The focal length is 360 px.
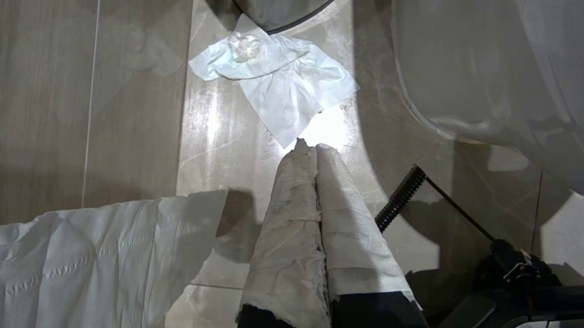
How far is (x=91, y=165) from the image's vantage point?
346mm

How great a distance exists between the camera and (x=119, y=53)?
0.374 meters

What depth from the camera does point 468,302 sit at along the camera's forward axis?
0.434 m

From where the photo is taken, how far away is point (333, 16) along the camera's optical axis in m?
0.630

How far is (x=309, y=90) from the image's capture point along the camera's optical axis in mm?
614

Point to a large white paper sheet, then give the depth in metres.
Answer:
(62,282), 0.134 metres

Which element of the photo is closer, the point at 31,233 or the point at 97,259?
the point at 31,233

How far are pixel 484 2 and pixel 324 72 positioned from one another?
28.9 centimetres

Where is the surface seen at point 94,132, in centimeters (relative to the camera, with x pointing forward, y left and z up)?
(34.3, 19.4, 3.1)

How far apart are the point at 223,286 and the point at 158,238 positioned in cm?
41.3

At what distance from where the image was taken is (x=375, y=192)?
24.61 inches

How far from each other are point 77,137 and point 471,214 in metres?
0.610

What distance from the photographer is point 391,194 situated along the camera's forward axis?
0.626 meters

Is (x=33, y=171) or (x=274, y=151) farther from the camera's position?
(x=274, y=151)

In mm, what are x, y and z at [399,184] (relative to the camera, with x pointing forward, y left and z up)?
(628, -188, -35)

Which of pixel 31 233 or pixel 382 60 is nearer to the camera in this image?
pixel 31 233

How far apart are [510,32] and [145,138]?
1.369ft

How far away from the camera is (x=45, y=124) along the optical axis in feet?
0.911
